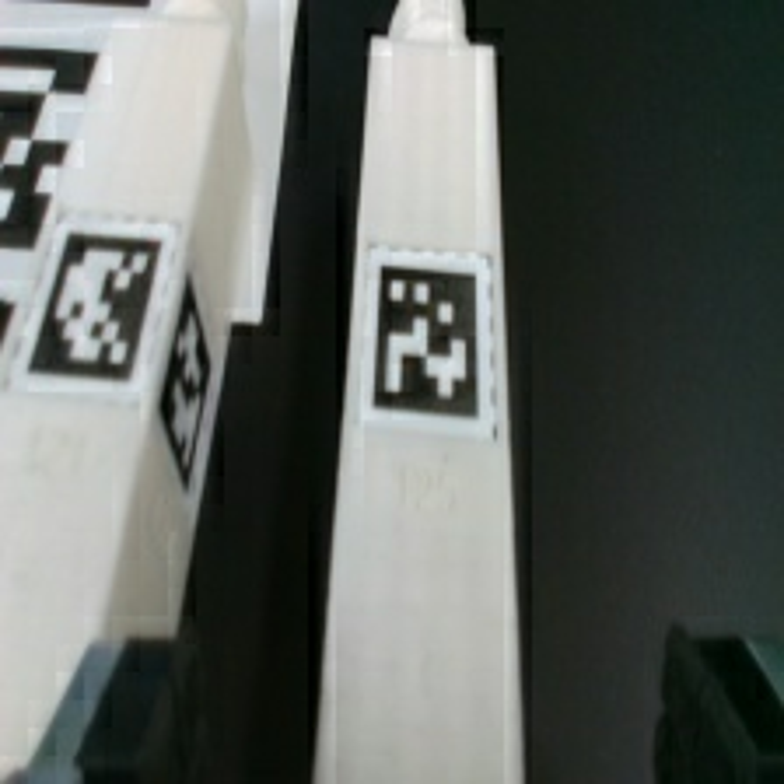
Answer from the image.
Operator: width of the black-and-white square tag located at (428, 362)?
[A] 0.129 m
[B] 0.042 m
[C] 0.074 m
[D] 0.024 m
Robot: [D] 0.024 m
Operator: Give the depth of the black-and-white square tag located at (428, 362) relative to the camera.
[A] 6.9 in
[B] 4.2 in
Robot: [B] 4.2 in
